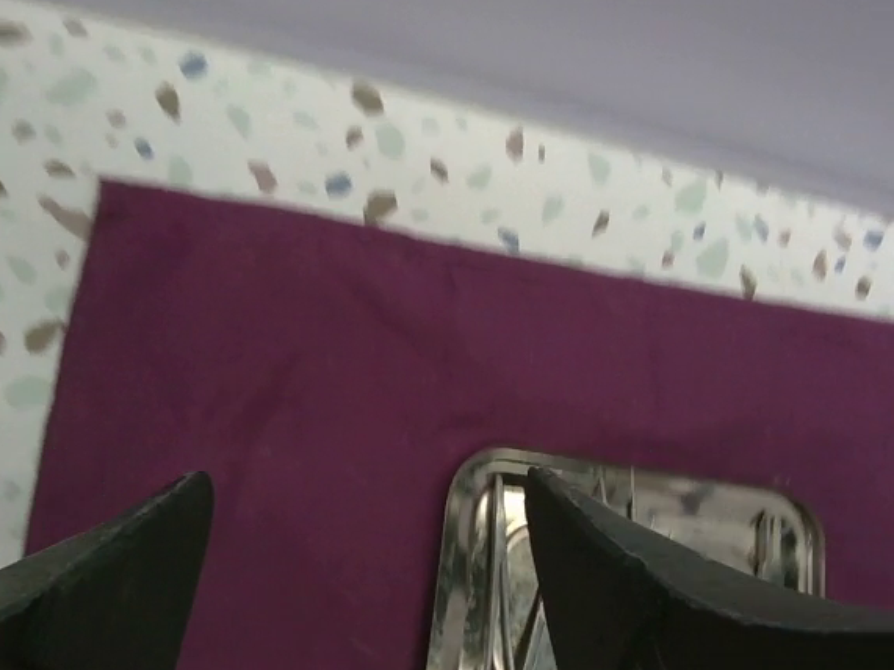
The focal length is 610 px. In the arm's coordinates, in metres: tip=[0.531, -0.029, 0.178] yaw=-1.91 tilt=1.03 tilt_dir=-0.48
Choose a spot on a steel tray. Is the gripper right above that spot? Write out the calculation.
Steel tray: at (443, 622)
Spot straight below the gripper: (302, 479)
Error right in the picture: about 0.074 m
Error up in the picture: about -0.072 m
Picture right, in the arm's axes = (cos(yaw), sin(yaw)) = (cos(-1.91), sin(-1.91)) = (-0.333, -0.943)
Picture up, in the arm's axes = (-sin(yaw), cos(yaw)) = (0.943, -0.333)
Move = error right * picture right + error up * picture up = 0.074 * (-0.333, -0.943) + (-0.072) * (0.943, -0.333) = (-0.093, -0.046) m
Goal = tip + move = (0.531, -0.029) + (-0.093, -0.046) = (0.438, -0.075) m
Length of the move = sqrt((-0.093)^2 + (-0.046)^2) = 0.104 m
Lined up (within 0.02 m)? 0.104 >= 0.02, so no
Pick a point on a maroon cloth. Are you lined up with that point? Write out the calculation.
Maroon cloth: at (362, 340)
Spot straight below the gripper: (302, 479)
Error right in the picture: about 0.028 m
Error up in the picture: about 0.073 m
Picture right, in the arm's axes = (cos(yaw), sin(yaw)) = (cos(-1.91), sin(-1.91)) = (-0.333, -0.943)
Picture up, in the arm's axes = (-sin(yaw), cos(yaw)) = (0.943, -0.333)
Move = error right * picture right + error up * picture up = 0.028 * (-0.333, -0.943) + 0.073 * (0.943, -0.333) = (0.060, -0.051) m
Goal = tip + move = (0.531, -0.029) + (0.060, -0.051) = (0.591, -0.080) m
Length of the move = sqrt(0.060^2 + (-0.051)^2) = 0.079 m
Lined up (within 0.02 m)? 0.079 >= 0.02, so no
